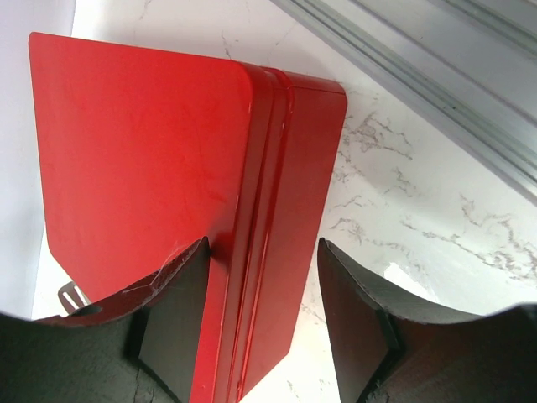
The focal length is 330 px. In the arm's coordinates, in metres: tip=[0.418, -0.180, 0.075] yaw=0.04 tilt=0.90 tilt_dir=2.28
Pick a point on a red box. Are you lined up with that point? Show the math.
Red box: pixel (169, 149)
Spot straight below the gripper: (262, 248)
Offset right in the image ~ -0.042 m
Offset up in the image ~ 0.044 m
Image right, in the arm's axes = (cos(yaw), sin(yaw)) = (cos(0.04), sin(0.04)) = (0.999, 0.040)
Image up, in the arm's axes = (-sin(yaw), cos(yaw)) = (-0.040, 0.999)
Move = offset right * image right + offset up * image up = -0.042 * (0.999, 0.040) + 0.044 * (-0.040, 0.999) = (-0.044, 0.042) m
New position = tip + move = (0.418, -0.180) + (-0.044, 0.042) = (0.374, -0.138) m
Length of the move = sqrt((-0.044)**2 + 0.042**2) = 0.061 m
Lined up (within 0.02 m)? 0.061 >= 0.02, so no
